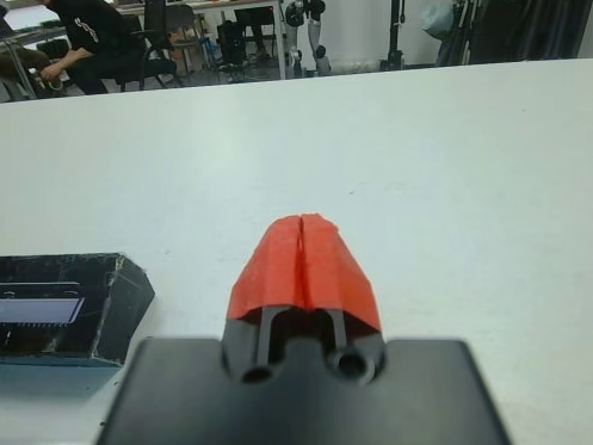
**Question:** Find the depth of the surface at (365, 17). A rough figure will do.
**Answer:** 2.99 meters

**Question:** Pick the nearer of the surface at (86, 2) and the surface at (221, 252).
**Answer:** The surface at (221, 252)

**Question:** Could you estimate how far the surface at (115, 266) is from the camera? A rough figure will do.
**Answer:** 0.18 meters

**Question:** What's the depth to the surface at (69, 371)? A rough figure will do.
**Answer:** 0.17 meters

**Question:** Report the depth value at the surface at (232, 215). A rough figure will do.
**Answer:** 0.28 meters

